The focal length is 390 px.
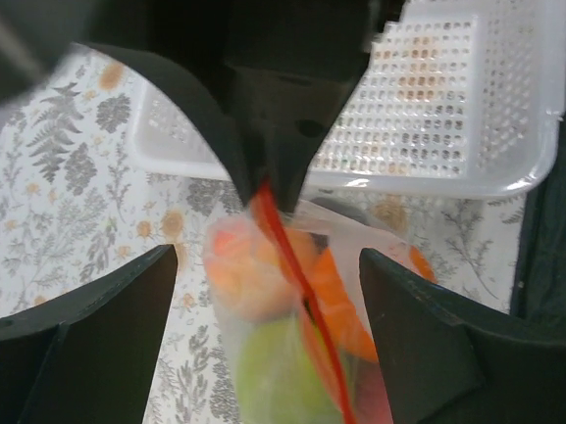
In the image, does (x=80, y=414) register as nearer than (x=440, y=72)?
Yes

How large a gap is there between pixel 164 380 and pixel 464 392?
1.296ft

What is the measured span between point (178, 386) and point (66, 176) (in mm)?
318

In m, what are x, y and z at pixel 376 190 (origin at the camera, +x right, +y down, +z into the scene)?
(0.067, -0.016, 0.278)

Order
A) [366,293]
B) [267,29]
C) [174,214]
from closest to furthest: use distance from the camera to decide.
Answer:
[267,29], [366,293], [174,214]

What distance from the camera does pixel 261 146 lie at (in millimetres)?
130

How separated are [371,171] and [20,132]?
52.2 cm

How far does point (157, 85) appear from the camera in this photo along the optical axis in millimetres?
101

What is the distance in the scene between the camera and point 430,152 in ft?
1.239

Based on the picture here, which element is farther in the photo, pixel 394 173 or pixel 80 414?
pixel 394 173

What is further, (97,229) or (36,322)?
(97,229)

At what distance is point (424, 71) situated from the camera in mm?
401

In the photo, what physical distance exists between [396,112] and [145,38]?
1.198 ft

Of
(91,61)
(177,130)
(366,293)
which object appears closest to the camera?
(366,293)

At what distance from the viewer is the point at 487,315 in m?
0.085

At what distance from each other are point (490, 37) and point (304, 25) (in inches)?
15.84

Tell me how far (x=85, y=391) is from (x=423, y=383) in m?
0.074

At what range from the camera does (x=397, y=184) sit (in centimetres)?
27.3

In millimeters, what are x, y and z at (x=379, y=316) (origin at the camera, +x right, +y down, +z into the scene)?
(31, 33, 124)

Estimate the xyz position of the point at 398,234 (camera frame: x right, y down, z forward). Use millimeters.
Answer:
(110, 21, 369)

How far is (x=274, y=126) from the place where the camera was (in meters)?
0.108

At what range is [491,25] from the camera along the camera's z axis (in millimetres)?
382

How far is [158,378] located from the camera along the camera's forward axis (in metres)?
0.405
